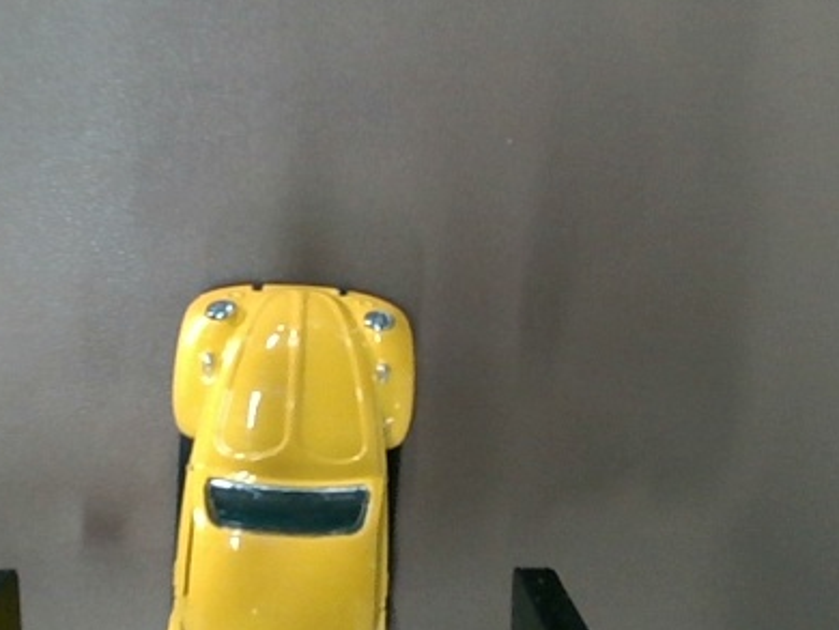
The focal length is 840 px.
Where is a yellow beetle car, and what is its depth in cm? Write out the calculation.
Location: (293, 394)
Opposite edges: (178, 527), (388, 536)
Size in the image = √((388 − 178)² + (536 − 527)²) = 210 px
Actual size ≈ 3.9 cm
Distance = focal length × actual size ÷ size in the image = 840 × 3.9 ÷ 210 = 15.6 cm
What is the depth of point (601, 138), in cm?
17.2
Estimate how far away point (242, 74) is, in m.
0.17
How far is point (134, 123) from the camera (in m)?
0.17
